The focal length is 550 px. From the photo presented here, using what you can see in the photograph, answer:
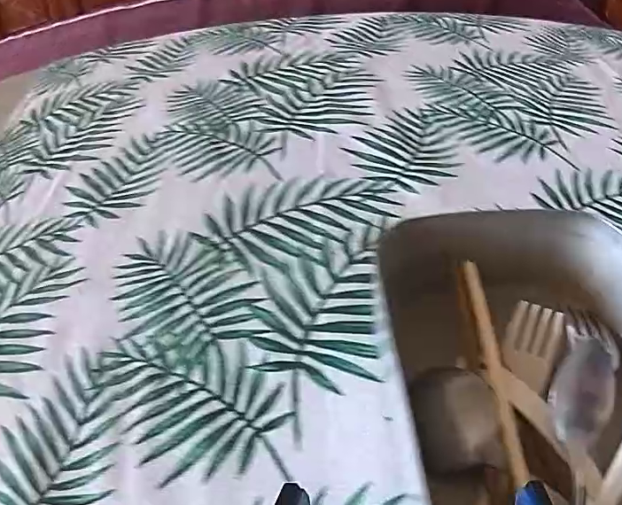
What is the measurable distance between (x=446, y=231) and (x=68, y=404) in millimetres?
202

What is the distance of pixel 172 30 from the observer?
35.71 inches

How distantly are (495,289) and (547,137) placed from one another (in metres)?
0.185

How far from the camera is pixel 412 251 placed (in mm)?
244

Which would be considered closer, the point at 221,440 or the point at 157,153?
the point at 221,440

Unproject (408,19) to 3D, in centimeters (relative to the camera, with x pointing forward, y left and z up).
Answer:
(56.6, -9.6, 26.5)

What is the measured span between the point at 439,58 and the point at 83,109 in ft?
1.099

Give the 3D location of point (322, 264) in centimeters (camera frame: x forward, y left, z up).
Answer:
(30.0, -0.7, -0.7)

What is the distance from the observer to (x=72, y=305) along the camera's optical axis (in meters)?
0.296

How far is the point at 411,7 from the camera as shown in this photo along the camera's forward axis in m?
0.909

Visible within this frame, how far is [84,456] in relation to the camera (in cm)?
22.8

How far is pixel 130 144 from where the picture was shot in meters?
0.414

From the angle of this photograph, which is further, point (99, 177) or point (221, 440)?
point (99, 177)

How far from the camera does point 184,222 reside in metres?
0.336

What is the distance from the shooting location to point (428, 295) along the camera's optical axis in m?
0.259

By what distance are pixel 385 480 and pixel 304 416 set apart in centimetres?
4.7

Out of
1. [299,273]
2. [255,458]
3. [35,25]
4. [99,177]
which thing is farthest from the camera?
[35,25]

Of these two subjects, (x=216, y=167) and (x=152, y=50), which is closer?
(x=216, y=167)

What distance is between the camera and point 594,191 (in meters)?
0.337

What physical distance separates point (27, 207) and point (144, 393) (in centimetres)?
21.1

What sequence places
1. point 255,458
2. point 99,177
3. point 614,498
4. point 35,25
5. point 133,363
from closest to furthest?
point 614,498 → point 255,458 → point 133,363 → point 99,177 → point 35,25

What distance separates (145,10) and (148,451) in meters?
1.043

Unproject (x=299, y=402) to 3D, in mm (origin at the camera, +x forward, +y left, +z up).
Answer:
(239, 6, -67)
